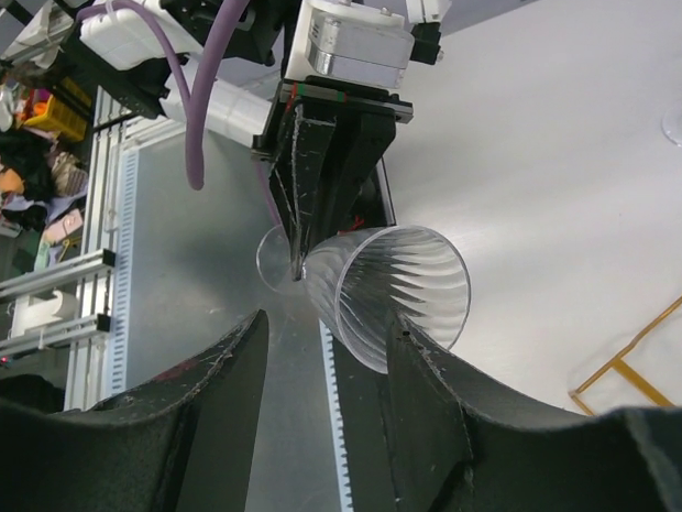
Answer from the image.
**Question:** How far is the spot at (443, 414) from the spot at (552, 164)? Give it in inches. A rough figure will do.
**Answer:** Around 23 in.

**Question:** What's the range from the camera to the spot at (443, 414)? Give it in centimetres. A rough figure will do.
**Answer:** 7 cm from the camera.

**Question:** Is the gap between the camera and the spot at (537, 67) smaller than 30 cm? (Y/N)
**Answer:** N

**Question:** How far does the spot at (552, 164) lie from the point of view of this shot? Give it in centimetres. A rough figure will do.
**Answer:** It's roughly 56 cm from the lens.

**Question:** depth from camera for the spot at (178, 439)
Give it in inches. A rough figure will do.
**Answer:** Close to 2 in.

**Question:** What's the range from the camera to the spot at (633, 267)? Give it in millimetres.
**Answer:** The spot at (633, 267) sits about 492 mm away.

